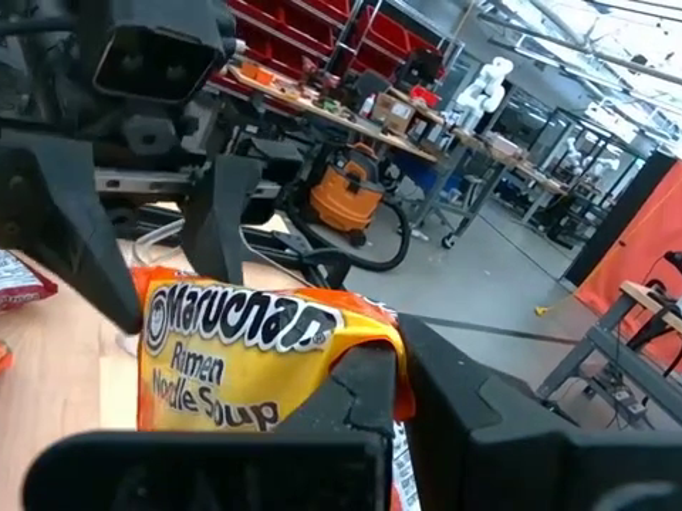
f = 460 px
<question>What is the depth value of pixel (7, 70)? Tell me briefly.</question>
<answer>Depth: 222.5 cm.</answer>
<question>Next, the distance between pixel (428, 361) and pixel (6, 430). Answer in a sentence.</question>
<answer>I get 37.5 cm.</answer>
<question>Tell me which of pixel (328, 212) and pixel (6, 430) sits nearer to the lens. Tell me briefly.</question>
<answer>Pixel (6, 430), I think.</answer>
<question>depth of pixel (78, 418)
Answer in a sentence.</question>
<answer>Pixel (78, 418) sits about 36.3 cm away.</answer>
